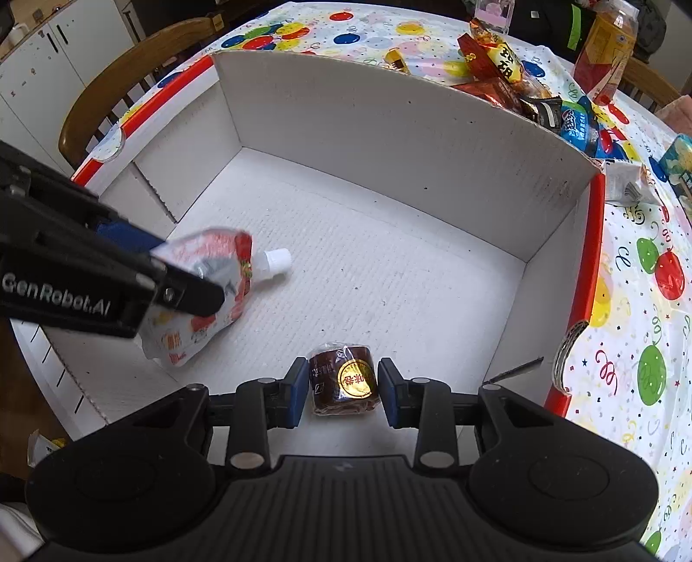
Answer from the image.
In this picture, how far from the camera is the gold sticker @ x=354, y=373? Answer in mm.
~143 mm
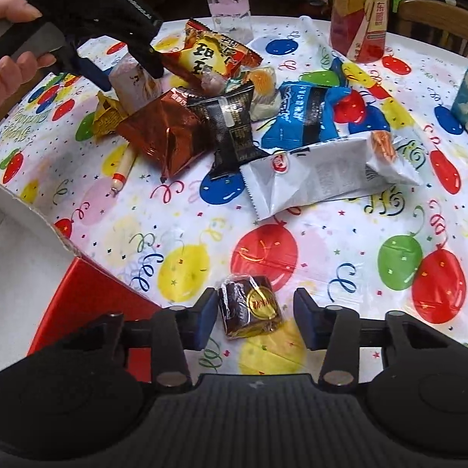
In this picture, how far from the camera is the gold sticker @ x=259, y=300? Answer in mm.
~156 mm
